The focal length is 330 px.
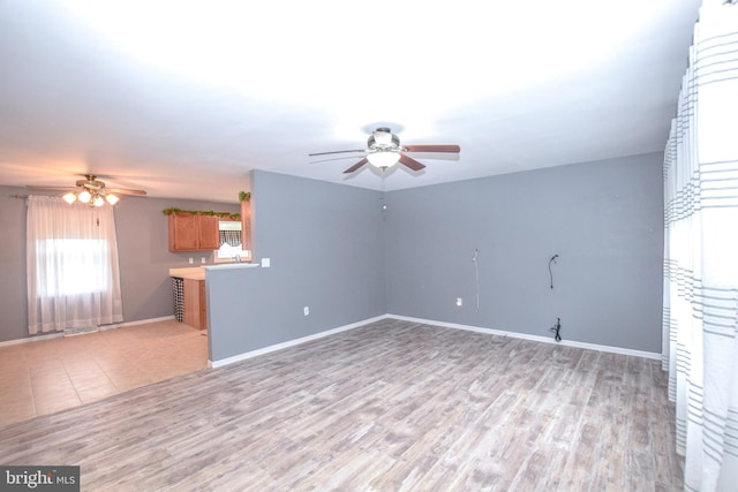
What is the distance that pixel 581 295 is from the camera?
456 centimetres

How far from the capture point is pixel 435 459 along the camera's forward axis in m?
2.29

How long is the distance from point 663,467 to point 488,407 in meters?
1.18

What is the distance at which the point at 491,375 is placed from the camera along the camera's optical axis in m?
3.70

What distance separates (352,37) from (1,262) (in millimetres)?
6842

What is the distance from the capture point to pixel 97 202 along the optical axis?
4609 mm

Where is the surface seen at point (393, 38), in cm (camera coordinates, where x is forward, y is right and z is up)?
(170, 13, 106)

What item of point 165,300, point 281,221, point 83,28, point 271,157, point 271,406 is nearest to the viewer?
point 83,28

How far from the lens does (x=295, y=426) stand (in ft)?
8.96

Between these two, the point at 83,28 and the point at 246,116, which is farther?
the point at 246,116

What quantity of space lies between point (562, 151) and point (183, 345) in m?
5.90

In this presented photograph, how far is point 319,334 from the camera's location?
5.29 m

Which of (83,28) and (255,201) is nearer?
(83,28)

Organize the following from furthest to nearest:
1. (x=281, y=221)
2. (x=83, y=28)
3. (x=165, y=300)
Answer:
(x=165, y=300) → (x=281, y=221) → (x=83, y=28)

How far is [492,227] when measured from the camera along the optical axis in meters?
5.27

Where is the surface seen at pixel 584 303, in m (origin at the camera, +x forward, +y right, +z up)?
(4.54, 2.93, -0.79)

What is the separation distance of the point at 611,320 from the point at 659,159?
6.81ft

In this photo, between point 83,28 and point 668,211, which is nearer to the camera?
point 83,28

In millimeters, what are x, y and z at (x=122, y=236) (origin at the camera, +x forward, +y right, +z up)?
(6398, -4722, 177)

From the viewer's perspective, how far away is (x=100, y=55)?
5.88 ft

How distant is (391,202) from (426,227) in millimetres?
916

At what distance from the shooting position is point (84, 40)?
65.2 inches

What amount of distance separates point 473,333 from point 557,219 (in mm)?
2126
